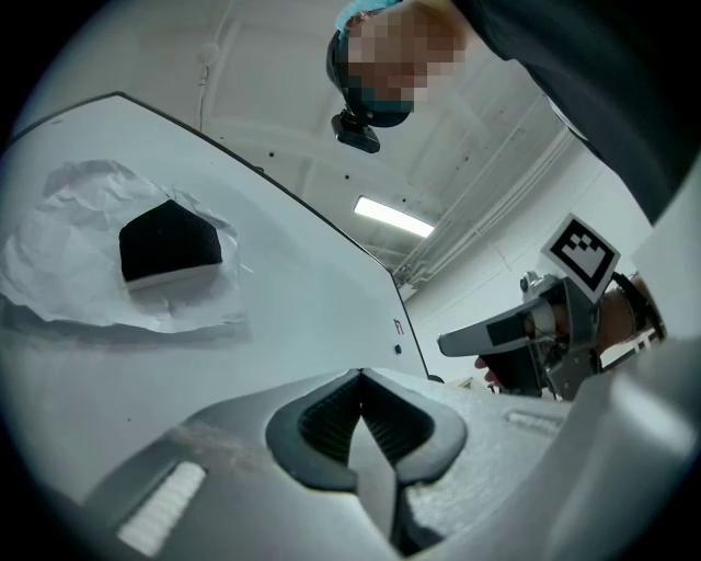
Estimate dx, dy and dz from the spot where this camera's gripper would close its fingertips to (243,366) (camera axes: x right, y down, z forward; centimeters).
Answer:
(-13.0, 3.8, 4.1)

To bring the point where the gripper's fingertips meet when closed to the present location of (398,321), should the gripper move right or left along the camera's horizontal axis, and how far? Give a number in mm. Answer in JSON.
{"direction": "right", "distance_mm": 153}

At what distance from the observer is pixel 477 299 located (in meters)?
2.601

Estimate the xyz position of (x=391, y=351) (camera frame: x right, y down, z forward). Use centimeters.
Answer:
(10.5, 19.0, 43.8)

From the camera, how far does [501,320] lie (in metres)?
0.110

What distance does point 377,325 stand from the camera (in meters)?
0.443

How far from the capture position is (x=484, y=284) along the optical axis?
2510mm

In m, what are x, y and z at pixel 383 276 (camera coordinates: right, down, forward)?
(0.130, -0.030, 0.717)

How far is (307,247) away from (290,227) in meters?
0.059

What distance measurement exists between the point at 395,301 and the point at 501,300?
2.757m

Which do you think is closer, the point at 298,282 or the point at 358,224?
the point at 298,282

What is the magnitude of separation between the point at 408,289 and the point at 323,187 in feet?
8.604

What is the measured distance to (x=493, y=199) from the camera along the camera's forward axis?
226.3 centimetres

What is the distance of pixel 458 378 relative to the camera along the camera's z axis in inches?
101.51

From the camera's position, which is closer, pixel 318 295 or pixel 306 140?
pixel 318 295

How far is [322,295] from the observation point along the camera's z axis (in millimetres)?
327

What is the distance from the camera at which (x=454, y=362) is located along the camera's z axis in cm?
273.5

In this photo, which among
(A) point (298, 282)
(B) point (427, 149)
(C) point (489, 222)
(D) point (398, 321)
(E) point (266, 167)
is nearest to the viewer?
(A) point (298, 282)

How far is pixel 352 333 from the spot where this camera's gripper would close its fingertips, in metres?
0.237

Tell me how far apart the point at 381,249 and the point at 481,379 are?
3.061 metres

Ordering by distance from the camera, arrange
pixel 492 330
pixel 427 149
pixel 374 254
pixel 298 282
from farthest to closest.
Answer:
pixel 374 254 → pixel 427 149 → pixel 298 282 → pixel 492 330

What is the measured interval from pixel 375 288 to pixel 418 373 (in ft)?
1.097

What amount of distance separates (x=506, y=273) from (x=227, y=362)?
3.393m

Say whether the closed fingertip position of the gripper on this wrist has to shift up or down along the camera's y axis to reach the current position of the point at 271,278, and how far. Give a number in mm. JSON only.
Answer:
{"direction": "up", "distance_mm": 61}

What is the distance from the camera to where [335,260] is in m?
0.445

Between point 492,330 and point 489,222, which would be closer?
point 492,330

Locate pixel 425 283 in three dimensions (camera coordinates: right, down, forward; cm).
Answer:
(164.2, -0.4, 363.2)
